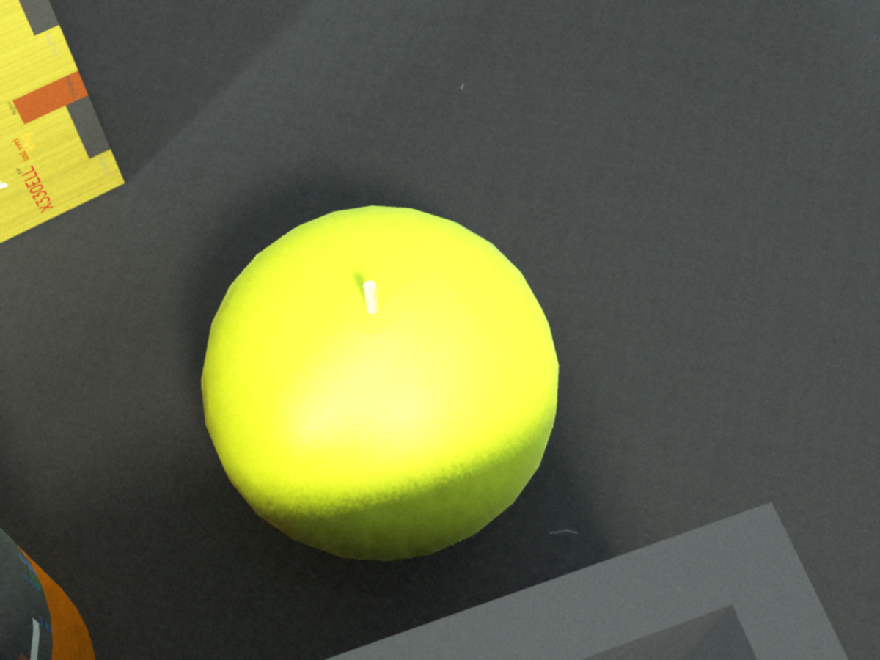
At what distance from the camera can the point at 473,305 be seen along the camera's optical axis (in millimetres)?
282

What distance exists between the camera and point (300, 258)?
0.945ft

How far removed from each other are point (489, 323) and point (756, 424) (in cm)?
10.2

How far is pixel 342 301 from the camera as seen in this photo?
0.278 m

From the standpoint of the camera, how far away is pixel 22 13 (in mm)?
309

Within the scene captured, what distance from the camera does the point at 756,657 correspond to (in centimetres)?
20.2

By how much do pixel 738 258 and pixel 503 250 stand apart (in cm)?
6.6

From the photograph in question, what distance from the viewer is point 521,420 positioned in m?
0.286

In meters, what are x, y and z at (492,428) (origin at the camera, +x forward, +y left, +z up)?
(0.280, -0.011, -0.021)

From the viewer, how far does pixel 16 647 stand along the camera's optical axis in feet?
0.850

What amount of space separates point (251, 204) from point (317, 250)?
97 mm

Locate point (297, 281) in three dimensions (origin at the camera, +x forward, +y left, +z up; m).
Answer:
(0.283, 0.031, 0.011)

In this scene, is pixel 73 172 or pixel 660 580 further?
pixel 73 172

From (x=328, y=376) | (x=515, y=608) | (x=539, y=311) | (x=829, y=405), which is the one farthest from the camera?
(x=829, y=405)

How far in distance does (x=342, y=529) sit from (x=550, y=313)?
10.5cm

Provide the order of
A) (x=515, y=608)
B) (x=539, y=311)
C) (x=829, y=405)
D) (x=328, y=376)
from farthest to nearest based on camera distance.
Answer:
(x=829, y=405) → (x=539, y=311) → (x=328, y=376) → (x=515, y=608)

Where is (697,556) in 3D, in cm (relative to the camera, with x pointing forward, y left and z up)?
(20.9, -4.1, -3.6)

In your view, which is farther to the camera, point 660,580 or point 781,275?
point 781,275

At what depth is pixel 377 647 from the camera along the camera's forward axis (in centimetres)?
20.3

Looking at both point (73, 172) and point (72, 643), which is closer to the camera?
point (72, 643)

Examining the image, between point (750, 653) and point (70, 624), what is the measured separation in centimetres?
16.9

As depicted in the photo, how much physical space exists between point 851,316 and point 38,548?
0.740 feet

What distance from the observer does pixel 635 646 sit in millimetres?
209
